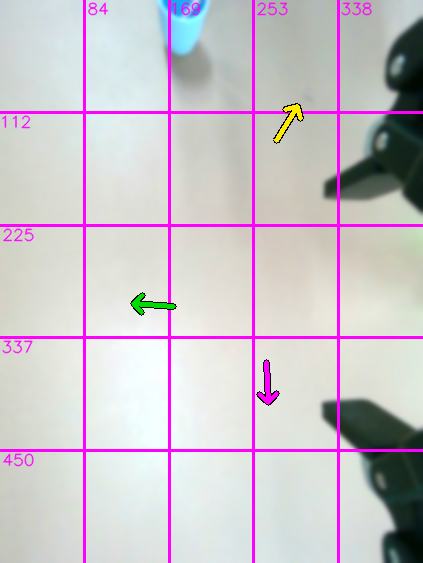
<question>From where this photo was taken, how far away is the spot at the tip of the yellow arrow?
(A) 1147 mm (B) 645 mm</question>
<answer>(B) 645 mm</answer>
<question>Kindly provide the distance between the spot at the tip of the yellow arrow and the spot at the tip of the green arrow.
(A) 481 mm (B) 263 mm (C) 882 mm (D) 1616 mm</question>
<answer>(A) 481 mm</answer>
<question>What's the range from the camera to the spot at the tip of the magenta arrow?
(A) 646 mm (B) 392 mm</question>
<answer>(A) 646 mm</answer>
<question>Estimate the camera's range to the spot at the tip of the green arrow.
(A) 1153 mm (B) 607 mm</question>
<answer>(B) 607 mm</answer>
